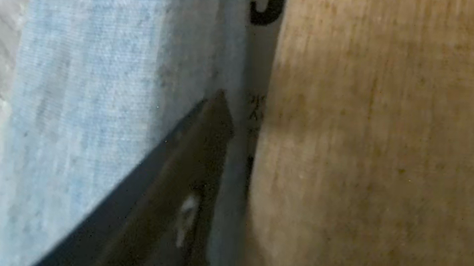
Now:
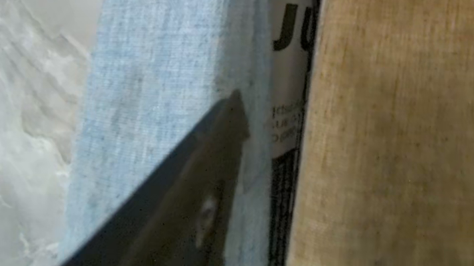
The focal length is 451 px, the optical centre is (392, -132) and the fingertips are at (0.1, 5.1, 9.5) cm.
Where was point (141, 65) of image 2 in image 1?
[70, 44]
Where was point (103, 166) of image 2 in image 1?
[24, 170]
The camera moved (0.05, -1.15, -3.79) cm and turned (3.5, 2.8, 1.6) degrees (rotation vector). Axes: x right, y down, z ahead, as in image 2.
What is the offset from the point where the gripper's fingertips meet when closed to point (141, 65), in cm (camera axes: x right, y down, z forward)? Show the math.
Same point in image 1: (70, 44)
Lens distortion: small
With the camera's turn undone = (70, 44) rotated by (-3.5, -2.8, -1.6) degrees = (32, 94)
Parallax in x = 32 - 141 = -109 px
Pixels from centre = 32 - 392 = -360 px
Depth = (focal length * move right - pixels from centre * move ahead) / parallax = (451 * 0.05 - (-360) * (-3.79)) / (-109) = (22.55 - 1364.4) / (-109) = -1341.85 / (-109) = 12.3 cm
Right of the camera ≈ -6.9 cm
Down from the camera ≈ 5.0 cm
From the fingertips = (right, down, depth) - fingertips = (-6.9, 5.0, 12.3) - (0.1, 5.1, 9.5) = (-7.0, -0.1, 2.8) cm
Between the fingers? no
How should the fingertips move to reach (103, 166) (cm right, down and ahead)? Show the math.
Same point in image 1: (24, 170)
Lens distortion: small
With the camera's turn undone = (24, 170) rotated by (-3.5, -2.8, -1.6) degrees = (-23, 238)
Parallax in x = -23 - 103 = -126 px
Pixels from centre = -23 - 392 = -415 px
Depth = (focal length * move right - pixels from centre * move ahead) / parallax = (451 * 0.05 - (-415) * (-3.79)) / (-126) = (22.55 - 1572.85) / (-126) = -1550.3 / (-126) = 12.3 cm
Right of the camera ≈ -7.9 cm
Down from the camera ≈ 7.6 cm
From the fingertips = (right, down, depth) - fingertips = (-7.9, 7.6, 12.3) - (0.1, 5.1, 9.5) = (-8.0, 2.5, 2.8) cm
Between the fingers? no
